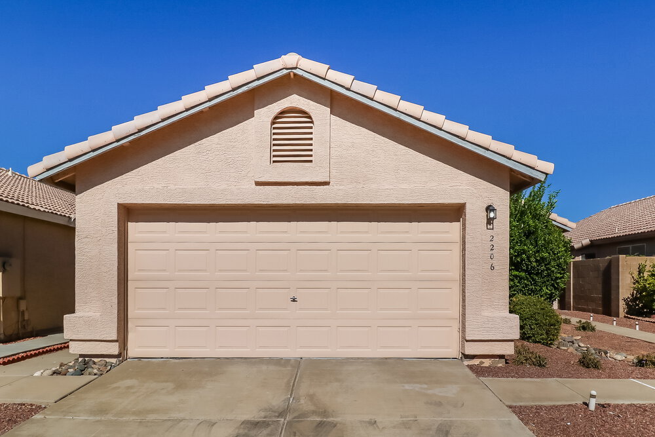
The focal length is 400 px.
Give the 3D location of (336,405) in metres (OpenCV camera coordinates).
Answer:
(0.11, 2.24, 4.75)

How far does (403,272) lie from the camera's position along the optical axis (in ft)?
21.7

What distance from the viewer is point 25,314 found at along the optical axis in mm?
9430

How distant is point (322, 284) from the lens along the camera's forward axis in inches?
261

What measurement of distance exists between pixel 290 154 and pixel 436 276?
10.4ft

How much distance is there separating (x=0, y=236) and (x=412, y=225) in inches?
362

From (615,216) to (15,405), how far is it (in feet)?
77.9

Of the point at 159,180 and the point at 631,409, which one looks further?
the point at 159,180

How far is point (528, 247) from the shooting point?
10008 millimetres

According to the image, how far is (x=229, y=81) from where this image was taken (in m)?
6.29

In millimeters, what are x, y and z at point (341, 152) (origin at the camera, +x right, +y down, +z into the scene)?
(231, -1074, 6488)

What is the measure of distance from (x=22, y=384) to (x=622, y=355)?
981 cm

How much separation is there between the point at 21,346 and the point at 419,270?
817cm

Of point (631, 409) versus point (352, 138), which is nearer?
point (631, 409)

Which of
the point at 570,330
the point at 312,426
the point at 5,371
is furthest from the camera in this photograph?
the point at 570,330

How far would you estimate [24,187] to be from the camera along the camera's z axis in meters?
11.4

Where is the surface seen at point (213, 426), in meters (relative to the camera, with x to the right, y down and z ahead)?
(-1.23, 2.24, 4.27)

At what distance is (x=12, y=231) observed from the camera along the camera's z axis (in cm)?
930

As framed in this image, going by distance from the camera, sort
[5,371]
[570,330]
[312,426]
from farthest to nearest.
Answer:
[570,330] > [5,371] > [312,426]

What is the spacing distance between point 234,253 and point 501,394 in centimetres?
447

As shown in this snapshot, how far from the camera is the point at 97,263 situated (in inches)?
252

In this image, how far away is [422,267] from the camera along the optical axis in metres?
6.62

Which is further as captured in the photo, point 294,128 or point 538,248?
point 538,248
